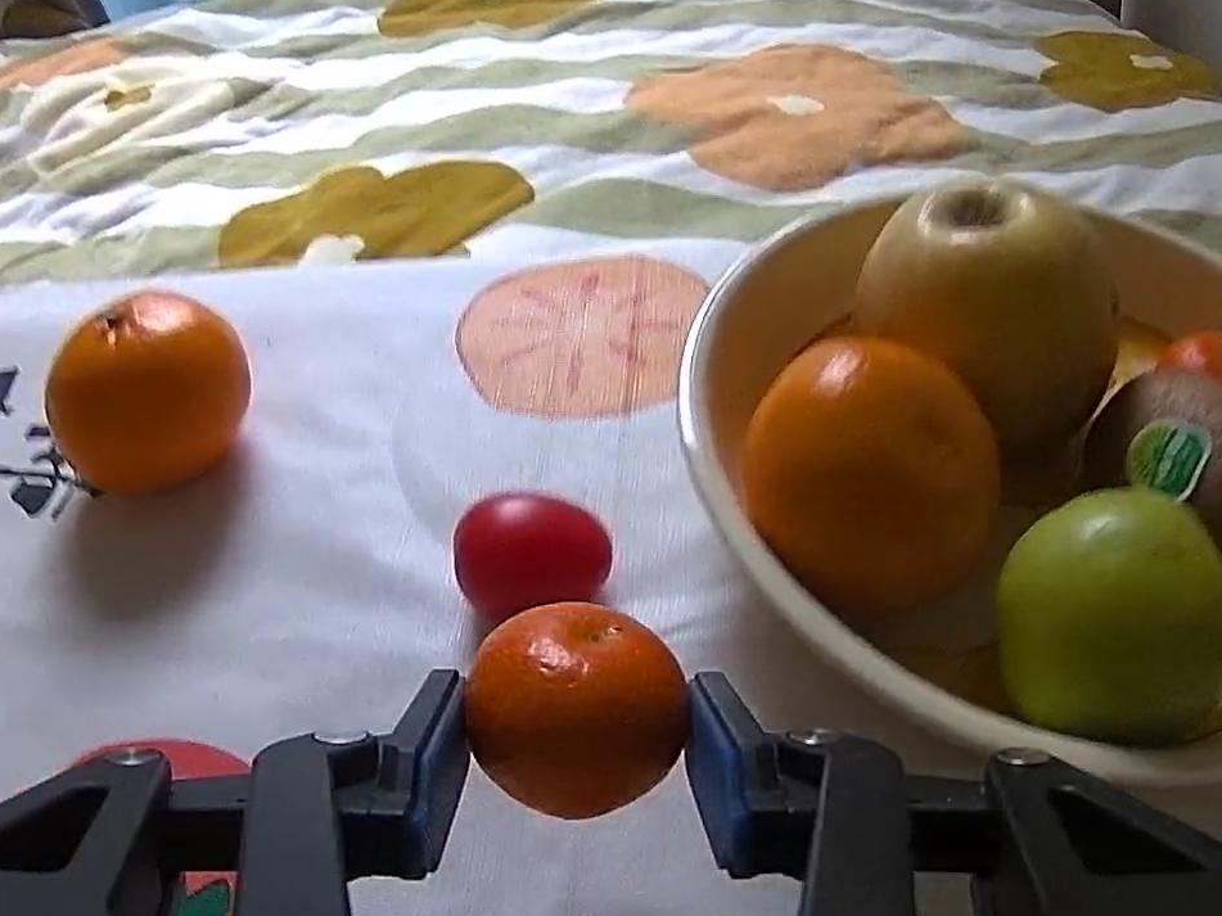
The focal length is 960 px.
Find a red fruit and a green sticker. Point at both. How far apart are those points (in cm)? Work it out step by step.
Red fruit: at (524, 550), depth ≈ 21.1 cm
Green sticker: at (1167, 458), depth ≈ 18.2 cm
Gap across the image ≈ 14.3 cm
Depth gap = 21.1 − 18.2 = 2.9 cm
Total distance = √(gap across the image² + depth gap²) = √(14.3² + 2.9²) = 14.6 cm
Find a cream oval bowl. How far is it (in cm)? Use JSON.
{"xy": [788, 294], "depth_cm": 26.0}
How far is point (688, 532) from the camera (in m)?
0.235
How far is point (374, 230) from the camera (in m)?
0.695
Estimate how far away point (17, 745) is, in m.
0.204
